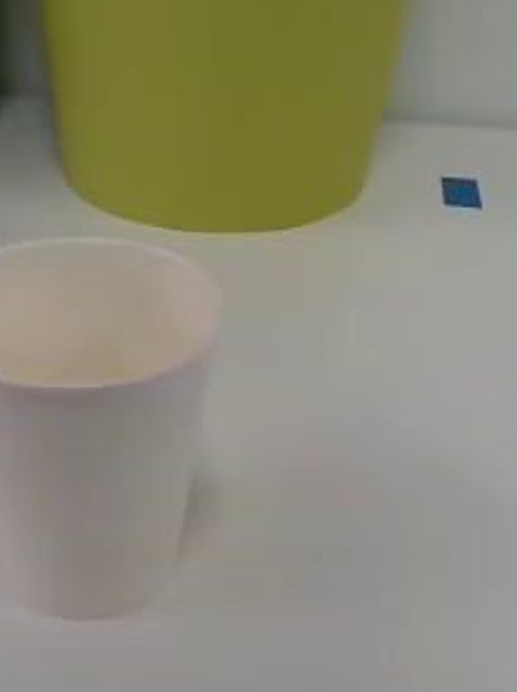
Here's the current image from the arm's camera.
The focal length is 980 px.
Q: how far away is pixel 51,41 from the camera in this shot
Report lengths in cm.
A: Depth: 46.8 cm.
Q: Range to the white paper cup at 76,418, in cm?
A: 21.0 cm from the camera.
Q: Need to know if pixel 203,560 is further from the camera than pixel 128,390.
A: yes
